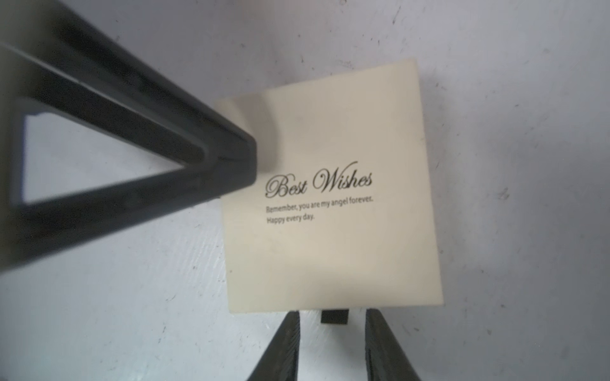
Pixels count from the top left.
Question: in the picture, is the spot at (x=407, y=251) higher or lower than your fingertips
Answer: In the picture, the spot at (x=407, y=251) appears higher than the fingertips.

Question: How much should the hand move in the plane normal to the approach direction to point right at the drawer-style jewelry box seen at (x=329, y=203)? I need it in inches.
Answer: Go 0.1 inches right and 1.8 inches up.

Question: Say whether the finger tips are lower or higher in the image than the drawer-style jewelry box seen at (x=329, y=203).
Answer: The finger tips are lower in the image.

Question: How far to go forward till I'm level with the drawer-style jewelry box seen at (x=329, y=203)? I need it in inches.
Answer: It's 0.5 inches.

